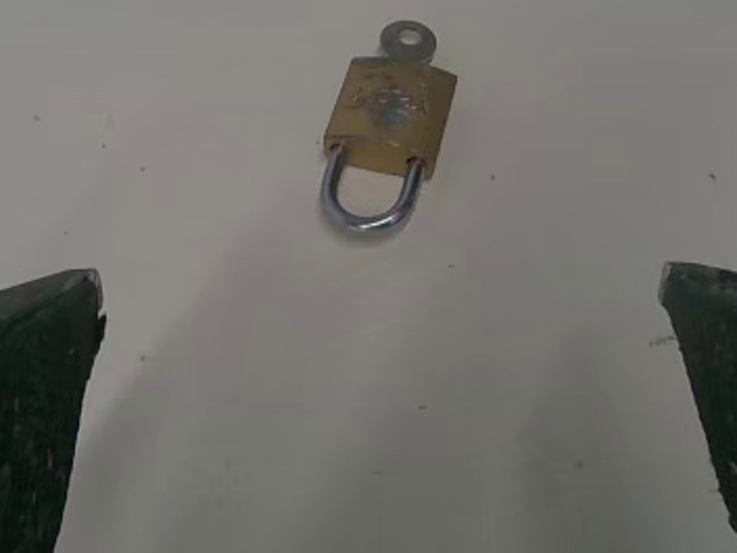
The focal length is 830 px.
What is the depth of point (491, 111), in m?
0.160
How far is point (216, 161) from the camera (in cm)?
16.0
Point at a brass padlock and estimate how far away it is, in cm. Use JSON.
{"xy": [391, 111], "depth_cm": 16.0}
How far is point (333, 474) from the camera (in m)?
0.129
